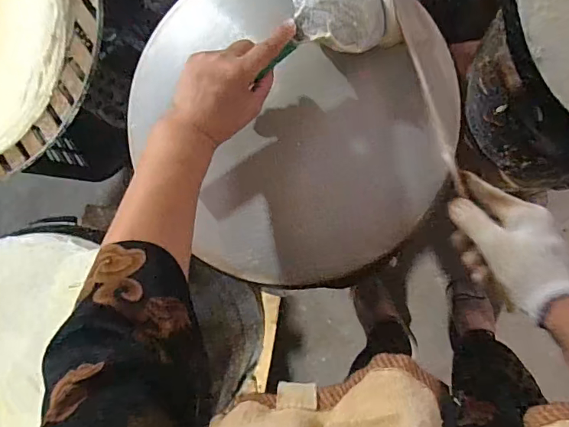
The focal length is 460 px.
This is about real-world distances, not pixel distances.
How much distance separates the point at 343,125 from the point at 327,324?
88.5 cm

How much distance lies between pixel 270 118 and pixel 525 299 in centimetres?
30.1

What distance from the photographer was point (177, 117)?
413 millimetres

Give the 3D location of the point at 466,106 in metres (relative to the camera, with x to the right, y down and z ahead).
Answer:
(0.332, -0.193, 0.796)

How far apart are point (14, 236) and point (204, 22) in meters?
0.341

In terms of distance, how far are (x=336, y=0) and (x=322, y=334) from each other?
1.002 meters

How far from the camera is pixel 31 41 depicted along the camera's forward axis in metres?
0.538

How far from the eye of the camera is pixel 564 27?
434 mm

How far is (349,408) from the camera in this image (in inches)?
10.79

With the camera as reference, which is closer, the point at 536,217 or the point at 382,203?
the point at 536,217

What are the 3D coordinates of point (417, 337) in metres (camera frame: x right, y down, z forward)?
(0.358, 0.330, 1.216)

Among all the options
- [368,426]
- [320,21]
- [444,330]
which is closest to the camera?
[368,426]

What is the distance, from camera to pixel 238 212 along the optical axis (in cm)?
51.3

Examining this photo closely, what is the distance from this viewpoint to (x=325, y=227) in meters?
0.501

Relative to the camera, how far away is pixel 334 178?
495 millimetres

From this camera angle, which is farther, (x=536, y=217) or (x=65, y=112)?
(x=65, y=112)

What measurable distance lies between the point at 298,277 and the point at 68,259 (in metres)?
0.272

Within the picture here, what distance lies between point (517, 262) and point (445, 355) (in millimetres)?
894

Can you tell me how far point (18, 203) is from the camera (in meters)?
1.466

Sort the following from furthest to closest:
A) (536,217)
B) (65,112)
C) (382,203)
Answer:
(65,112) > (382,203) > (536,217)

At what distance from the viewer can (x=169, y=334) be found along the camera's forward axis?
0.350m

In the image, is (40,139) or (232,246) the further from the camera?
(40,139)

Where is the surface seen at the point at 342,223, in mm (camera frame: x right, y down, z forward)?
(65, 11, 497)
